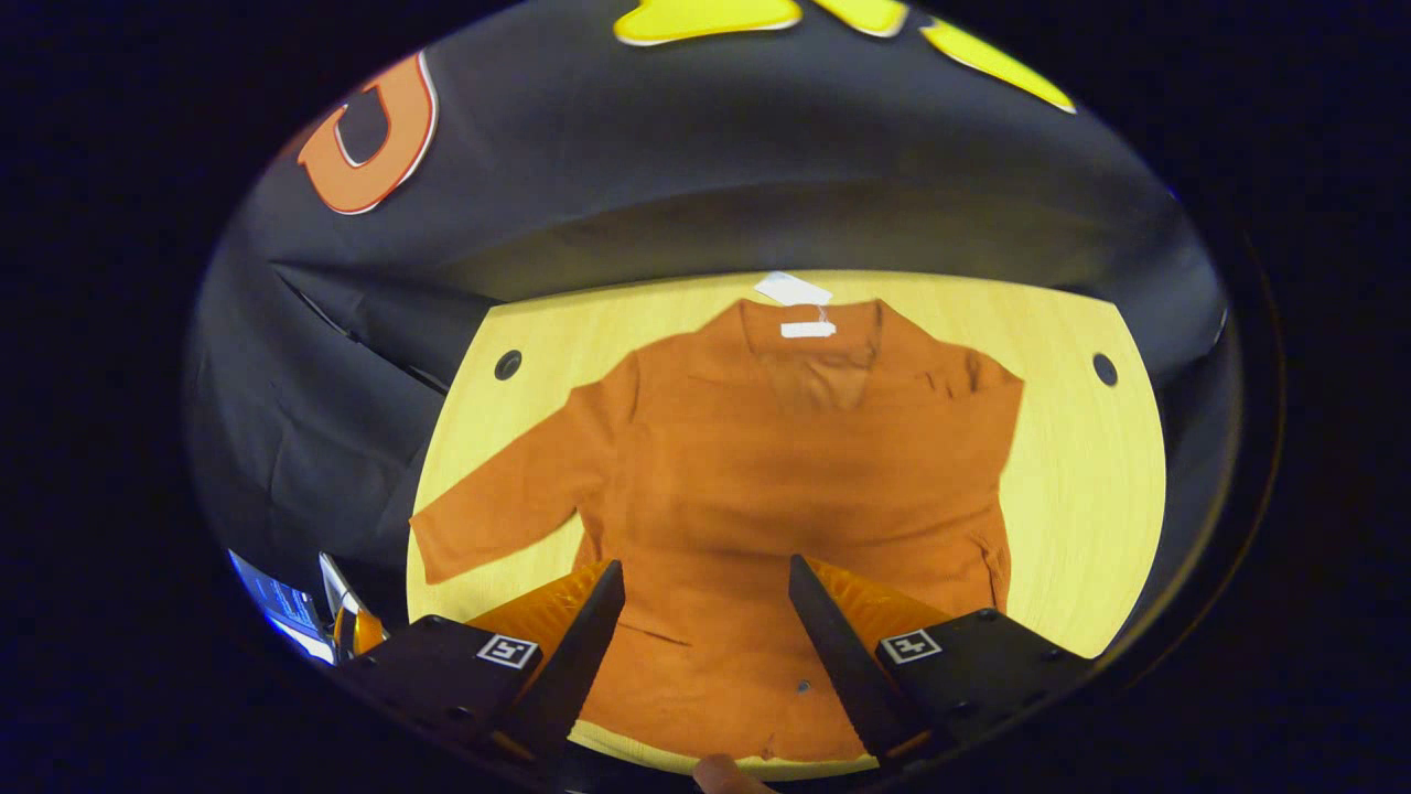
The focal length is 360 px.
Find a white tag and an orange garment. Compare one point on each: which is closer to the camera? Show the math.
White tag: at (796, 329), depth ≈ 37.2 cm
Orange garment: at (756, 444), depth ≈ 31.7 cm
Comparison: 31.7 < 37.2
Answer: orange garment
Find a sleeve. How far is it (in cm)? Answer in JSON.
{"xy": [516, 497], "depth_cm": 36.2}
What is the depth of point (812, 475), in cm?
29.0
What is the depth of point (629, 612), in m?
0.276
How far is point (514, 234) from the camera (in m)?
0.303
